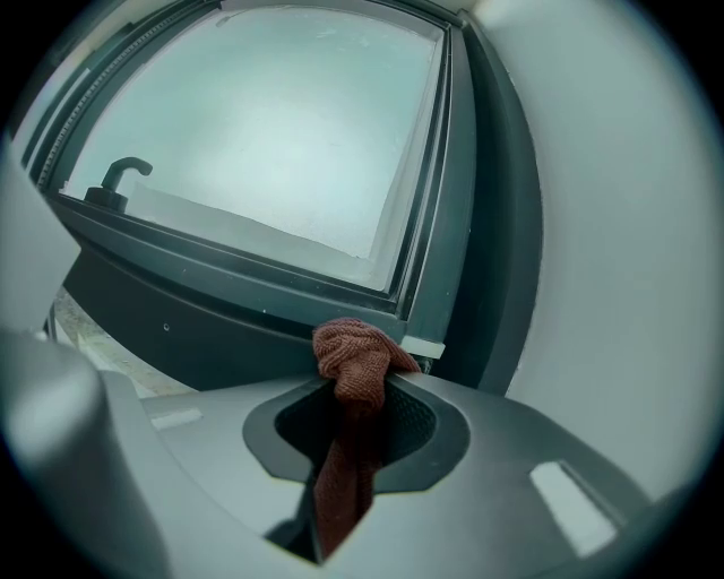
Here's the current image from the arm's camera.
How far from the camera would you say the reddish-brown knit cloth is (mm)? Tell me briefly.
It's about 85 millimetres away.
